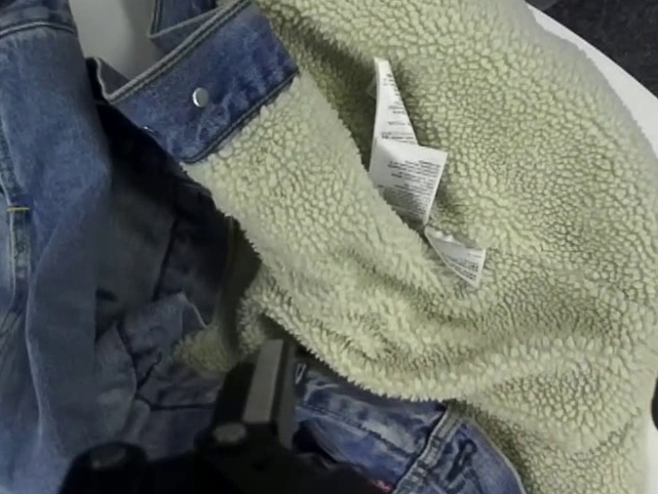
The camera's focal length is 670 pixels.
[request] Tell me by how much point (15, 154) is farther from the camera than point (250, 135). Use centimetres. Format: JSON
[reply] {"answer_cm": 5.8}
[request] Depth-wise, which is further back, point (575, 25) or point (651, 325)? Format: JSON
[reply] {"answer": "point (575, 25)"}
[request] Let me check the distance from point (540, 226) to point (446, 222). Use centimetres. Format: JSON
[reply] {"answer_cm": 5.3}
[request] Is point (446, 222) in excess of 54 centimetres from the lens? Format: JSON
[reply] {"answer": false}
